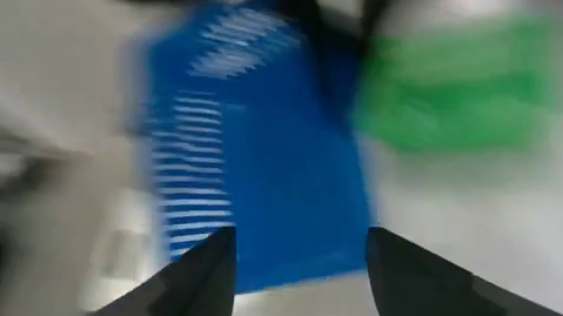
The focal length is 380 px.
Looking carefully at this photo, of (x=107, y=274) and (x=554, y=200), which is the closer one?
(x=554, y=200)

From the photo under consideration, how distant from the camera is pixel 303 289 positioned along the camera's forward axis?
363 mm

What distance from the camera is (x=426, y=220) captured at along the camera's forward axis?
345mm

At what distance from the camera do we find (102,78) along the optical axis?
35.0cm

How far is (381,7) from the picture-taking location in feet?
0.57

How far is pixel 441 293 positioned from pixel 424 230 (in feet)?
0.96

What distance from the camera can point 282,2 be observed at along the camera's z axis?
0.17m

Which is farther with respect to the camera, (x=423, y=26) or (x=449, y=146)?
(x=423, y=26)

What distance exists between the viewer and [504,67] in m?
0.38

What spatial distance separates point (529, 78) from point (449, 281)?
379 millimetres

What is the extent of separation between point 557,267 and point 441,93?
0.665 feet

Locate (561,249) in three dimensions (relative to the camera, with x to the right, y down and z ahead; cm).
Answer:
(20.7, 6.8, 28.3)

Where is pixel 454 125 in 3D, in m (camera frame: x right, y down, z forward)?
(0.145, -0.027, 0.325)

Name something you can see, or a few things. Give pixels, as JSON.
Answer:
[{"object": "blurred basket", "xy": [253, 149]}]

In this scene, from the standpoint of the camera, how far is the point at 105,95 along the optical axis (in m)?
0.35

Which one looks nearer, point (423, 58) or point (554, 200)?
point (554, 200)

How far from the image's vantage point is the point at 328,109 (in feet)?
0.65

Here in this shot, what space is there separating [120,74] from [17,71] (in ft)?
0.28
